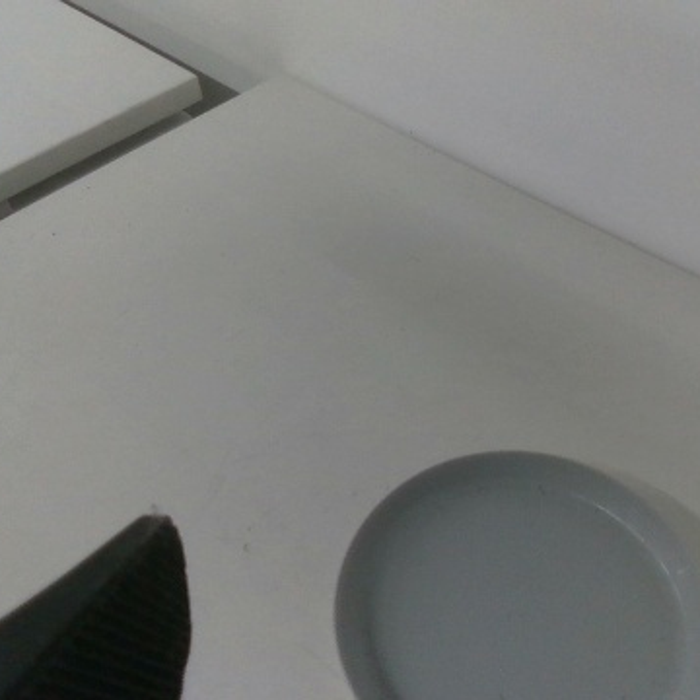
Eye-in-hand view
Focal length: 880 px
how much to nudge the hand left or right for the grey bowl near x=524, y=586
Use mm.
right: 56 mm
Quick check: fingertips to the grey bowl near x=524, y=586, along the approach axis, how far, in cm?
30.7 cm
